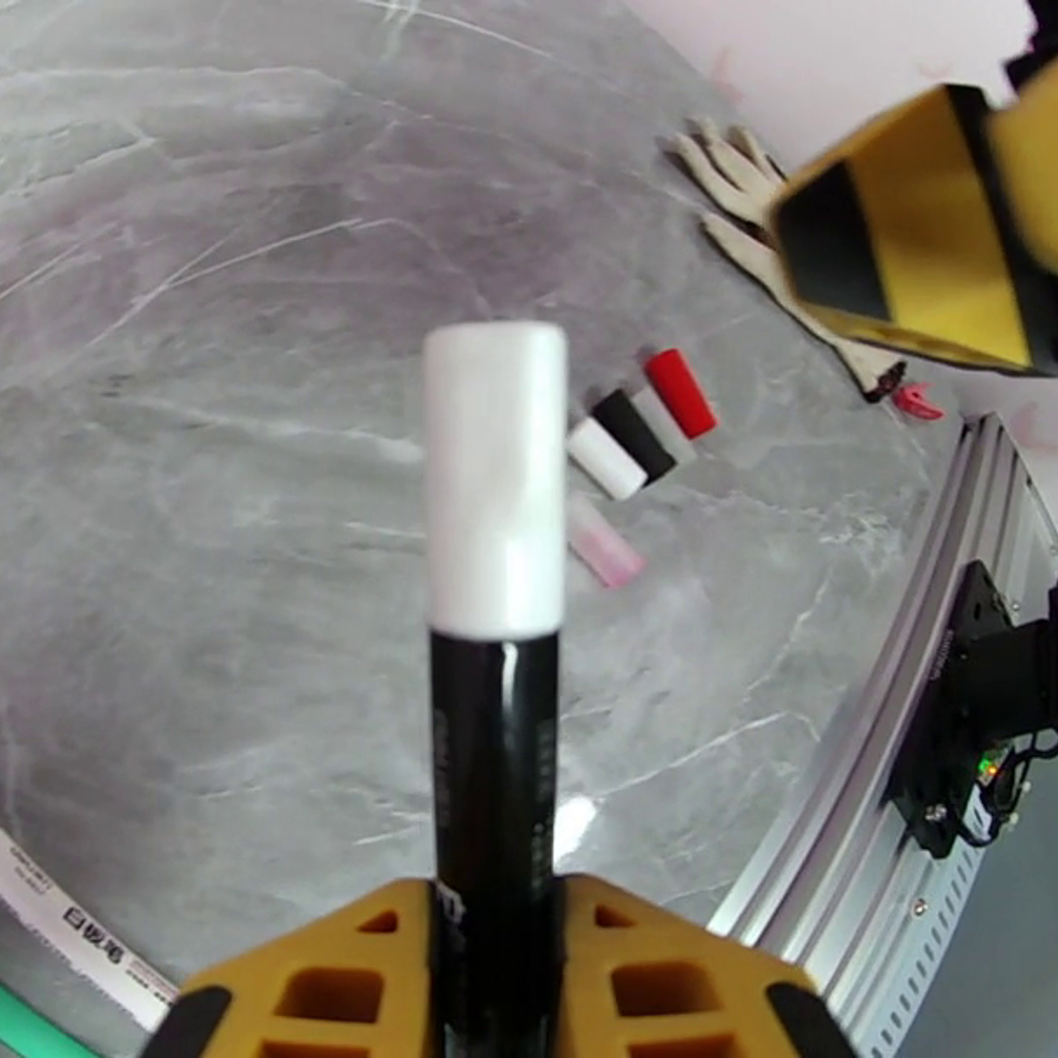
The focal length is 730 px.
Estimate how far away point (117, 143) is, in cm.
22.1
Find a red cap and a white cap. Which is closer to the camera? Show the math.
Red cap: pixel (665, 369), depth ≈ 29.8 cm
White cap: pixel (496, 376), depth ≈ 6.9 cm
Comparison: 6.9 < 29.8
Closer: white cap
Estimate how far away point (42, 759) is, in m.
0.160
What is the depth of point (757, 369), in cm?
35.1
